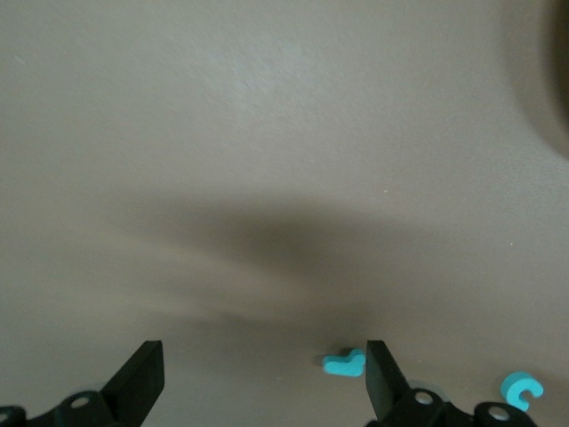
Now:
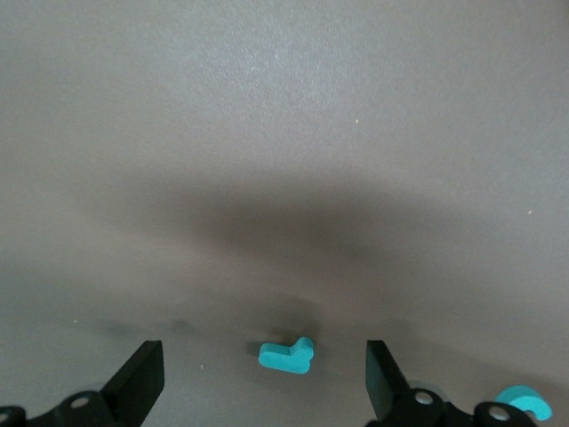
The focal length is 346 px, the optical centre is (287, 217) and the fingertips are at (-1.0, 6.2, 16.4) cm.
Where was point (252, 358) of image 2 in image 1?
[317, 368]
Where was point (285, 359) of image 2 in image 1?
[343, 366]
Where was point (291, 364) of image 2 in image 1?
[348, 369]
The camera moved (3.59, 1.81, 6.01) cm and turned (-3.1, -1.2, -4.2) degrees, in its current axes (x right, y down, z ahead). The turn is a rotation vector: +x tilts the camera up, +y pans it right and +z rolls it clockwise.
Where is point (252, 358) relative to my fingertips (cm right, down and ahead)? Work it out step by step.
Same point in image 1: (317, 368)
Lens distortion: small
Without the rotation = (317, 368) rotated by (3.1, 1.2, 4.2) degrees = (313, 348)
Disparity in x = 313 − 252 = 61 px
Pixels from centre = 313 − 287 = 26 px
Depth = (focal length × move right − pixels from centre × move ahead) ÷ disparity = (346 × 3.59 − 26 × 6.01) ÷ 61 = (1242.14 − 156.26) ÷ 61 = 1085.88 ÷ 61 = 17.8 cm
Right of the camera = (x − centre x) × depth ÷ focal length = (252 − 287) × 17.8 ÷ 346 = -1.8 cm
Down from the camera = (y − centre y) × depth ÷ focal length = (358 − 217) × 17.8 ÷ 346 = 7.3 cm
From the fingertips = (right, down, depth) − fingertips = (-1.8, 7.3, 17.8) − (-1.0, 6.2, 16.4) = (-0.8, 1.1, 1.4) cm
Is that point where the fingertips would close? maybe
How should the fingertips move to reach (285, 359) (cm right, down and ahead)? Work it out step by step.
Same point in image 1: (343, 366)
Lens distortion: small
Without the rotation = (343, 366) rotated by (3.1, 1.2, 4.2) degrees = (339, 349)
Disparity in x = 339 − 285 = 54 px
Pixels from centre = 339 − 287 = 52 px
Depth = (focal length × move right − pixels from centre × move ahead) ÷ disparity = (346 × 3.59 − 52 × 6.01) ÷ 54 = (1242.14 − 312.52) ÷ 54 = 929.62 ÷ 54 = 17.2 cm
Right of the camera = (x − centre x) × depth ÷ focal length = (285 − 287) × 17.2 ÷ 346 = -0.1 cm
Down from the camera = (y − centre y) × depth ÷ focal length = (359 − 217) × 17.2 ÷ 346 = 7.1 cm
From the fingertips = (right, down, depth) − fingertips = (-0.1, 7.1, 17.2) − (-1.0, 6.2, 16.4) = (0.9, 0.9, 0.8) cm
Is that point where the fingertips would close? maybe
